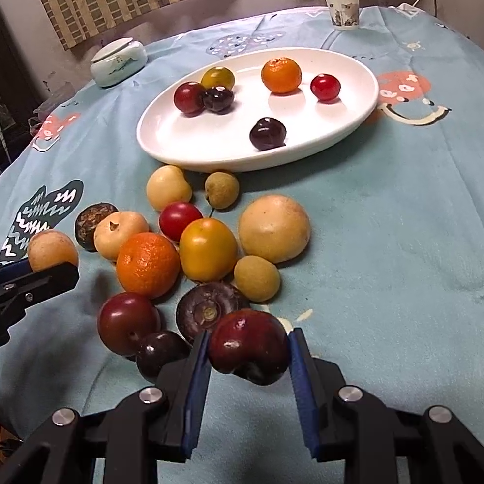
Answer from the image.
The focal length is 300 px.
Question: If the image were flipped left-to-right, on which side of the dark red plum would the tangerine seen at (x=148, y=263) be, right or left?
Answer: right

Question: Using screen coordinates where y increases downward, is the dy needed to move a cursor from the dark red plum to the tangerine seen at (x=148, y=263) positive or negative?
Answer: negative

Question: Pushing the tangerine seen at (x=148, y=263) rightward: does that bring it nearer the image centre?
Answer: yes

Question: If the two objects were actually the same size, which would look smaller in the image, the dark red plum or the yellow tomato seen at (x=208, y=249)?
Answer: the yellow tomato

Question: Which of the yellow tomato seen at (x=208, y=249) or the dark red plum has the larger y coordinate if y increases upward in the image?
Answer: the yellow tomato

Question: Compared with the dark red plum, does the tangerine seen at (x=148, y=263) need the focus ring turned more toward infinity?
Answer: yes

